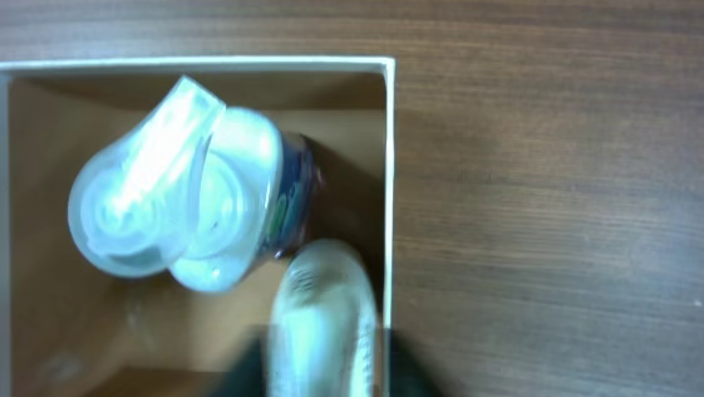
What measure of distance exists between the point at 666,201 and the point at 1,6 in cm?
47.0

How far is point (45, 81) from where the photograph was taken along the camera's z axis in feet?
0.624

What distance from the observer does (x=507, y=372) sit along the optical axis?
0.867ft

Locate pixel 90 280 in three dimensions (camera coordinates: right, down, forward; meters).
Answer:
(-0.164, 0.052, 0.248)

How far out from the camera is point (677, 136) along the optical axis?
253mm

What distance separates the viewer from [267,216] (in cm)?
16.5

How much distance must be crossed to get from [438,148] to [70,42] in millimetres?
269

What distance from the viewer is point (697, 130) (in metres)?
0.252

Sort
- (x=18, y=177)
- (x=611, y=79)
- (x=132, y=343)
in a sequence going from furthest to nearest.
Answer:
(x=132, y=343), (x=611, y=79), (x=18, y=177)

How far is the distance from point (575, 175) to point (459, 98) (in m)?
0.086

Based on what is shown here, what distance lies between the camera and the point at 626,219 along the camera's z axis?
0.257 meters

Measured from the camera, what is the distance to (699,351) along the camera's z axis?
256mm

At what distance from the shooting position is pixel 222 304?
27.6 cm

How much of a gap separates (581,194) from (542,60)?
0.285 ft

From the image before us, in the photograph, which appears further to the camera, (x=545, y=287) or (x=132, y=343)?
(x=132, y=343)

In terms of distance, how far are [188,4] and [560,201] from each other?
27.8 cm

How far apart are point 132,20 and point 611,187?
0.337 m

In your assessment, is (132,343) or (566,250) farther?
(132,343)

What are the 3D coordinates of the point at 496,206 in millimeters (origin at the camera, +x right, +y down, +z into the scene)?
(91, 5, 262)

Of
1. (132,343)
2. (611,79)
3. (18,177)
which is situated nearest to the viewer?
(18,177)

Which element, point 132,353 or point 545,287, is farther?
point 132,353

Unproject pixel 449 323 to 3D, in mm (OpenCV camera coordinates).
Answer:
(63, 81, 266)

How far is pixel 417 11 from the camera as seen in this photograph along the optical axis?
0.861ft
